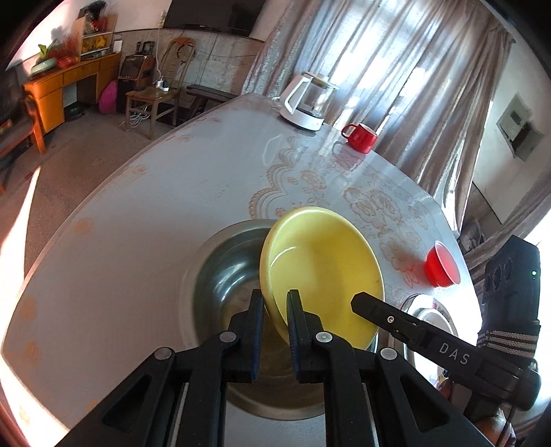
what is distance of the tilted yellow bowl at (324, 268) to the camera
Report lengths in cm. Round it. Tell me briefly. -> Seen from the camera, the tilted yellow bowl at (324, 268) lies at a depth of 18cm.
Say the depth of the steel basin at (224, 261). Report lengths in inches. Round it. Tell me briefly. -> The camera sees the steel basin at (224, 261) at a depth of 7in.
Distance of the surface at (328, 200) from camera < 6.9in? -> nope
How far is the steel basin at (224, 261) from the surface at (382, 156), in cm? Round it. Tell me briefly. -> The 3D distance between the steel basin at (224, 261) and the surface at (382, 156) comes to 197cm.
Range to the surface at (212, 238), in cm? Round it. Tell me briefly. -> The distance from the camera to the surface at (212, 238) is 17cm.
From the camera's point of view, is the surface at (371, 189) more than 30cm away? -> yep
